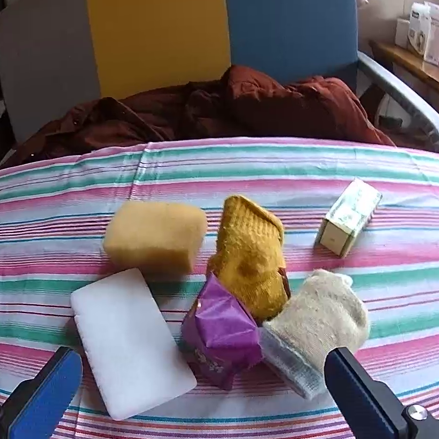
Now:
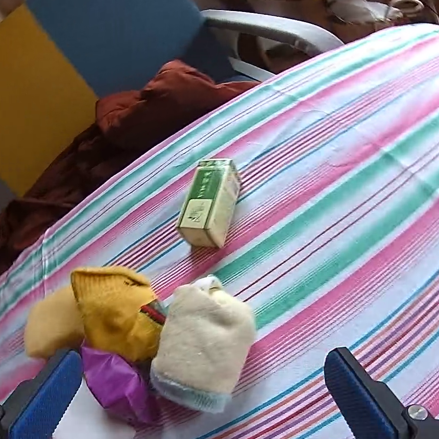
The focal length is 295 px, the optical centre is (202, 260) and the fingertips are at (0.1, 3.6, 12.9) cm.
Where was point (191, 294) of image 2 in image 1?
[336, 281]
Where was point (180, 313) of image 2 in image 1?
[323, 292]
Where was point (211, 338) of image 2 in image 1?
[346, 327]
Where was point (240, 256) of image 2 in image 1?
[355, 274]
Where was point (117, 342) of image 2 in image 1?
[241, 288]
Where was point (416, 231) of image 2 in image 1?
out of view
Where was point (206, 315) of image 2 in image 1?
[347, 306]
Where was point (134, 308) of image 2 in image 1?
[275, 264]
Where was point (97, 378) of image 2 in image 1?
[210, 312]
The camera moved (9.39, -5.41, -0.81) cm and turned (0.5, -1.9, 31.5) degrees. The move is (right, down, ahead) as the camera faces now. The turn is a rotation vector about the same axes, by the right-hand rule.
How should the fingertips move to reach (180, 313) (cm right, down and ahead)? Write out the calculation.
In image 1: (323, 292)
Lens distortion: small
Without the rotation = (323, 292) rotated by (-0.5, 1.9, -31.5) degrees = (334, 223)
Shift in x = 334 - 180 = 154 px
Pixels from centre = 334 - 202 = 132 px
Depth = (focal length · move right - pixels from centre · move ahead) / shift = (295 · 9.39 - 132 · (-0.81)) / 154 = (2770.05 - (-106.92)) / 154 = 2876.97 / 154 = 18.7 cm
Right of the camera = (x - centre x) · depth / focal length = (180 - 202) · 18.7 / 295 = -1.4 cm
Down from the camera = (y - centre y) · depth / focal length = (313 - 260) · 18.7 / 295 = 3.4 cm
From the fingertips = (right, down, depth) - fingertips = (-1.4, 3.4, 18.7) - (0.1, 3.6, 12.9) = (-1.5, -0.2, 5.8) cm
Would the fingertips close on that exact spot? no
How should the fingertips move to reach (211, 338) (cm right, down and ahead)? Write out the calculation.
In image 1: (346, 327)
Lens distortion: too large to triangulate
Depth by eye ≈ 16.3 cm
Right of the camera = (x - centre x) · depth / focal length = (211 - 202) · 16.3 / 295 = 0.5 cm
Down from the camera = (y - centre y) · depth / focal length = (338 - 260) · 16.3 / 295 = 4.3 cm
From the fingertips = (right, down, depth) - fingertips = (0.5, 4.3, 16.3) - (0.1, 3.6, 12.9) = (0.4, 0.7, 3.4) cm
Would the fingertips close on that exact spot? no
